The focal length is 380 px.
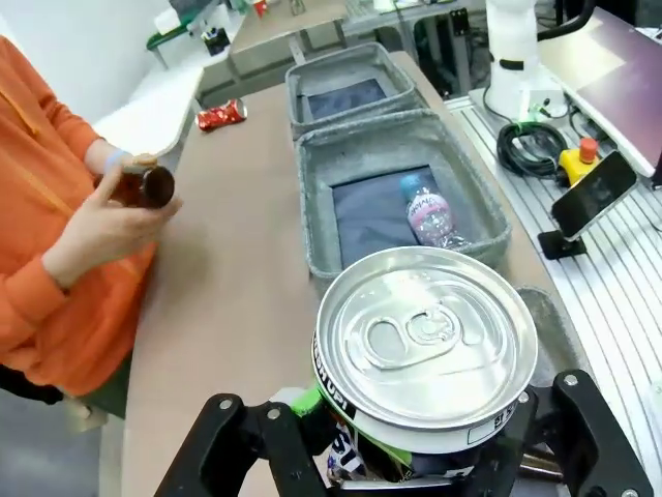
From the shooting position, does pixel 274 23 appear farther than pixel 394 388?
Yes

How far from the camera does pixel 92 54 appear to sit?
1.547m

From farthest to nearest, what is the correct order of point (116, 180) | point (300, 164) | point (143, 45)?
point (143, 45), point (300, 164), point (116, 180)

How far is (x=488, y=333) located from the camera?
103mm

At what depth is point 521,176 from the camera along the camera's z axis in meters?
0.683

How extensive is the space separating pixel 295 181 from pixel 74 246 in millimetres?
384

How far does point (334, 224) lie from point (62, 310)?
0.419 m

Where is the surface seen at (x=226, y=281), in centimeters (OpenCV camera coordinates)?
(-15.8, 4.0, 54.8)

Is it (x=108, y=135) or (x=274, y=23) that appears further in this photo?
(x=274, y=23)

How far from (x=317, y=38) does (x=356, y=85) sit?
2044mm

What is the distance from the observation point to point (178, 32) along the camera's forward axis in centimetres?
149.4

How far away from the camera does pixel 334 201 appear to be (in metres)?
0.572

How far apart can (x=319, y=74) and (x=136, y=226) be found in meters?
0.580

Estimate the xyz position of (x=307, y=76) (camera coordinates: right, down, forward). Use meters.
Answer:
(-0.053, -0.408, 0.795)

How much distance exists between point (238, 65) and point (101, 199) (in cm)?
301.0

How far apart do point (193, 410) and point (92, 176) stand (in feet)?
1.354

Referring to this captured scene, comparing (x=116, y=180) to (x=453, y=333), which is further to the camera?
(x=116, y=180)

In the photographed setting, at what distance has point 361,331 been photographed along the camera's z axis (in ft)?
0.357

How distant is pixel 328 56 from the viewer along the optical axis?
0.769m

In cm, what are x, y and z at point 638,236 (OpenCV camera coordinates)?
(55.9, -3.2, 51.7)

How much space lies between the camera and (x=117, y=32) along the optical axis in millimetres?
1702

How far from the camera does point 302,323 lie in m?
0.469

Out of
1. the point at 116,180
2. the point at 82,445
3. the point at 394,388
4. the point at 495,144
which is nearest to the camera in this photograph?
the point at 394,388
